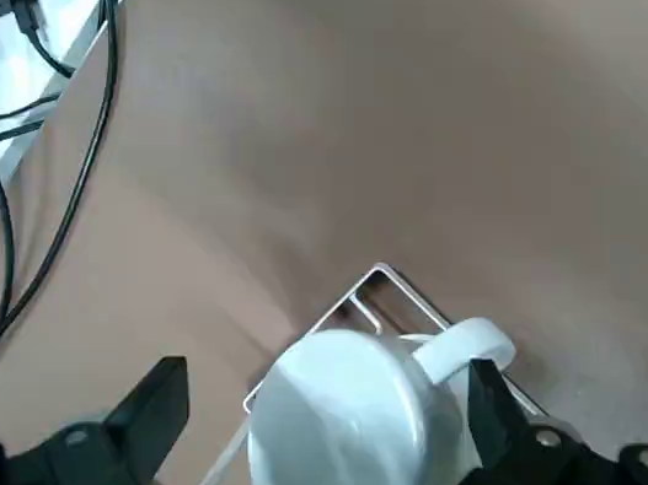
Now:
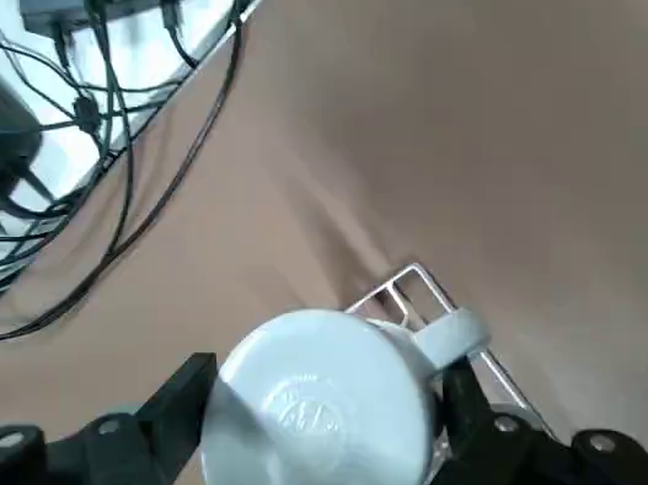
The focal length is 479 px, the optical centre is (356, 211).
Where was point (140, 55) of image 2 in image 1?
[3, 73]
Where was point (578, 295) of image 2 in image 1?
[580, 264]
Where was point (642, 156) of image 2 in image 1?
[622, 83]
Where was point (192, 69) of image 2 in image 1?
[66, 79]
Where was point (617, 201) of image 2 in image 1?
[604, 143]
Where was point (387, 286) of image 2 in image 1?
[350, 297]
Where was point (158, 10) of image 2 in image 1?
[11, 13]
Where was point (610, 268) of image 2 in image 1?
[611, 224]
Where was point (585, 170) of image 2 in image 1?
[559, 112]
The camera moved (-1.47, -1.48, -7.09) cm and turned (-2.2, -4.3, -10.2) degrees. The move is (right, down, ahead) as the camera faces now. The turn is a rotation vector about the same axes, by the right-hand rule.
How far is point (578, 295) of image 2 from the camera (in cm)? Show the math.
Same point in image 1: (580, 264)
Lens distortion: small
With the camera's turn undone = (580, 264) rotated by (2.2, 4.3, 10.2) degrees = (612, 291)
Shift in x = 612 - 578 = 34 px
Pixels from centre = 612 - 356 = 256 px
Depth = (focal length · move right - pixels from centre · move ahead) / shift = (479 · (-1.47) - 256 · (-7.09)) / 34 = (-704.13 - (-1815.04)) / 34 = 1110.91 / 34 = 32.7 cm
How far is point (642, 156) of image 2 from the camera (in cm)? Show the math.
Same point in image 1: (622, 83)
Lens distortion: small
With the camera's turn undone = (622, 83) rotated by (2.2, 4.3, 10.2) degrees = (696, 112)
Shift in x = 696 - 642 = 54 px
Pixels from centre = 696 - 356 = 340 px
Depth = (focal length · move right - pixels from centre · move ahead) / shift = (479 · (-1.47) - 340 · (-7.09)) / 54 = (-704.13 - (-2410.6)) / 54 = 1706.47 / 54 = 31.6 cm
